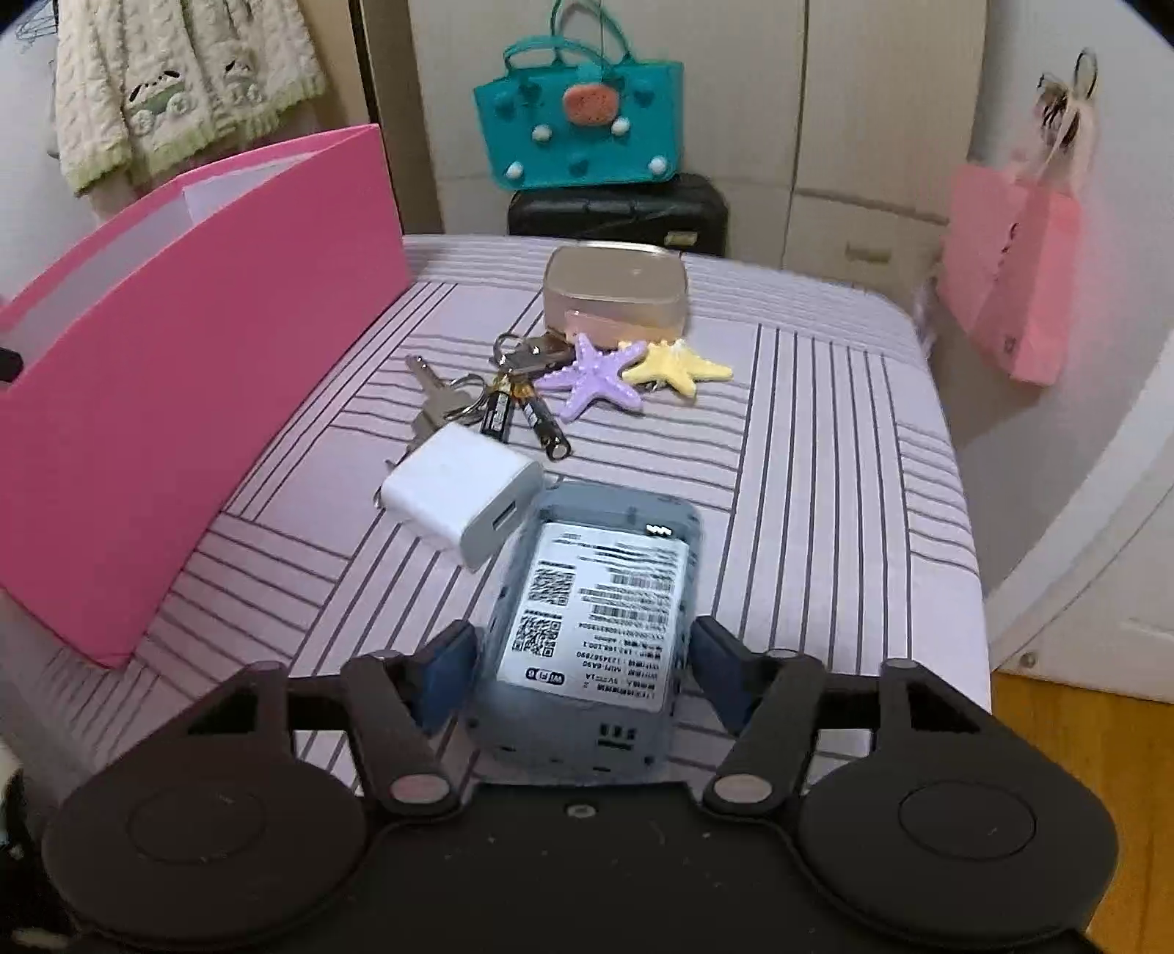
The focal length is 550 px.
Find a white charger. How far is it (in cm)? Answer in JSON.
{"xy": [463, 499], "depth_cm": 17.3}
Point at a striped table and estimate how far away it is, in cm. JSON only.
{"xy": [843, 513], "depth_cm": 19.3}
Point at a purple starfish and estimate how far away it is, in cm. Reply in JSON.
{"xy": [593, 370], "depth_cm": 23.0}
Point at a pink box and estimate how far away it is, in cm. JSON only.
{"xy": [184, 366], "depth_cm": 16.8}
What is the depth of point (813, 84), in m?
0.675
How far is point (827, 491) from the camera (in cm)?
20.0
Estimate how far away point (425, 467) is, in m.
0.183
